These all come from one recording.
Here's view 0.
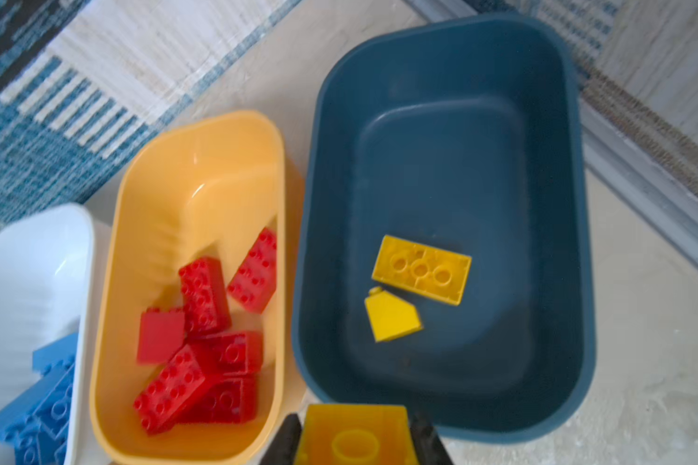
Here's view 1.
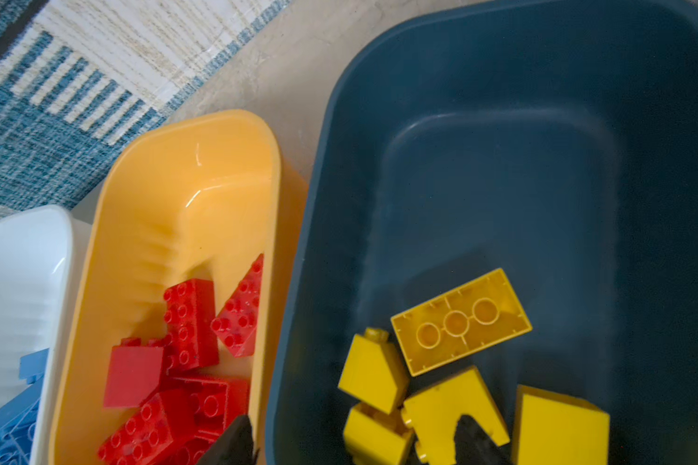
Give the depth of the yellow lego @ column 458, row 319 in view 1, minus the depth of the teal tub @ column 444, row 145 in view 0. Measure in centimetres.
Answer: -9.5 centimetres.
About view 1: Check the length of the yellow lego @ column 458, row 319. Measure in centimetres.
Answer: ~6.5 centimetres.
